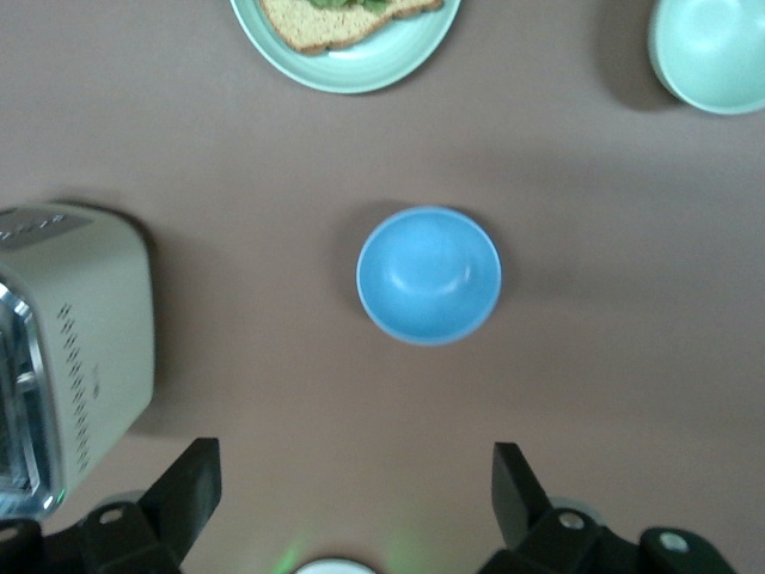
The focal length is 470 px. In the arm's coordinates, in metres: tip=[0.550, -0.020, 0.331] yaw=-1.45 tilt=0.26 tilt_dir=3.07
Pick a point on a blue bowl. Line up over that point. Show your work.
Blue bowl: pixel (428, 272)
Where the gripper would land: (390, 249)
Error right in the image ~ 0.039 m
Error up in the image ~ -0.027 m
Image right, in the arm's axes = (cos(yaw), sin(yaw)) = (cos(-1.45), sin(-1.45)) = (0.121, -0.993)
Image up, in the arm's axes = (-sin(yaw), cos(yaw)) = (0.993, 0.121)
Move = error right * image right + error up * image up = 0.039 * (0.121, -0.993) + (-0.027) * (0.993, 0.121) = (-0.022, -0.042) m
New position = tip + move = (0.550, -0.020) + (-0.022, -0.042) = (0.528, -0.062) m
Distance to move = sqrt((-0.022)**2 + (-0.042)**2) = 0.047 m
Already lined up (within 0.02 m)? 0.047 >= 0.02, so no
